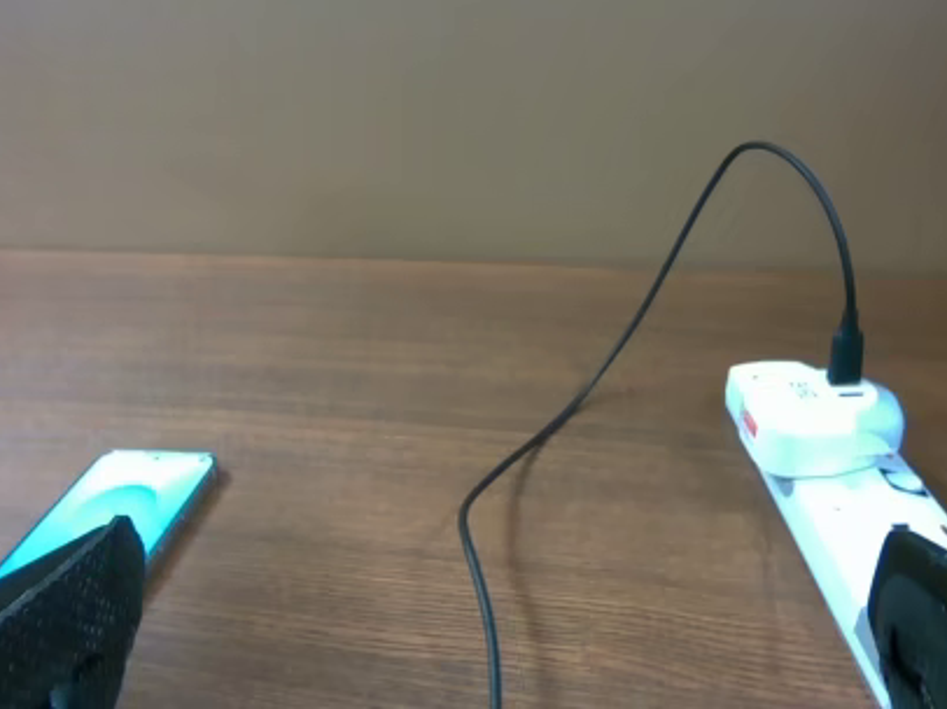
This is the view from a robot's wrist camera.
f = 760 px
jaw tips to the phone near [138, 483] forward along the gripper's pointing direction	23.5 cm.
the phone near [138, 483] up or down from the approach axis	Down.
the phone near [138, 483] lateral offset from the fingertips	Left by 19.1 cm.
